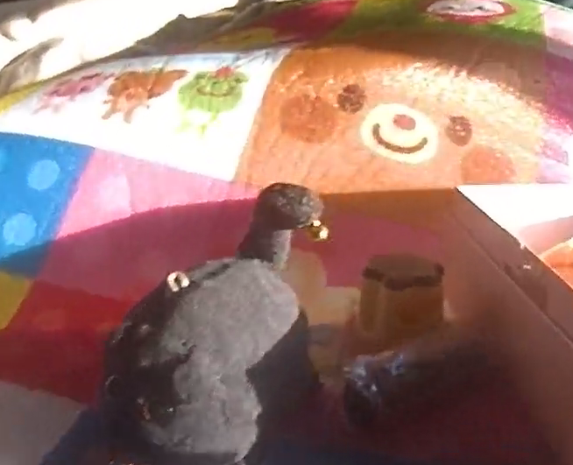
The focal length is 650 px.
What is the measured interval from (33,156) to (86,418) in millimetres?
221

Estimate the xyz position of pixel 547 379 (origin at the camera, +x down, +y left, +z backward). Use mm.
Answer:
(57, -105, -244)

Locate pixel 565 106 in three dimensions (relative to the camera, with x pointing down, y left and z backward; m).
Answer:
(-0.101, -0.206, -0.458)

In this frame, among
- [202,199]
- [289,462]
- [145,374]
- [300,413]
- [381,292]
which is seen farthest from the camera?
[202,199]

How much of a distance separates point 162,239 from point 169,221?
1.3 cm

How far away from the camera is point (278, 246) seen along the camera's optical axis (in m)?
0.252

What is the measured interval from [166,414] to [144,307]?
4.2cm

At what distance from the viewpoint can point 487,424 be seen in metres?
0.259

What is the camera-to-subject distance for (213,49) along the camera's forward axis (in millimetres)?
558

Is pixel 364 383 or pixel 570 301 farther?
pixel 364 383

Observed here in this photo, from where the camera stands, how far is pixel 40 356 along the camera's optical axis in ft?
1.050

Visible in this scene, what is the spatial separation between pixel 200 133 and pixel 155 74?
0.077 metres

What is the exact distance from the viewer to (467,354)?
0.263 meters

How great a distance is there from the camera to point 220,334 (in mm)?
223

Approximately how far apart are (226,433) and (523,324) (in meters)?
0.135

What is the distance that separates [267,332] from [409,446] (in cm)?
7.6

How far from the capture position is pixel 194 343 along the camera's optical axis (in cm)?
21.9

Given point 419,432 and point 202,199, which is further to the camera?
point 202,199

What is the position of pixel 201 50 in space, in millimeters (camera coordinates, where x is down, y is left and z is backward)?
(-164, 76, -569)

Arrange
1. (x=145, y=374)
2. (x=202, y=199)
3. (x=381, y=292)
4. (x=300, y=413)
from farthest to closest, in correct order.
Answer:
1. (x=202, y=199)
2. (x=381, y=292)
3. (x=300, y=413)
4. (x=145, y=374)

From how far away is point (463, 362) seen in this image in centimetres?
26.1

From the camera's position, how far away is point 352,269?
15.15 inches

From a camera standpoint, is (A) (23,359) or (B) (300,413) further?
(A) (23,359)
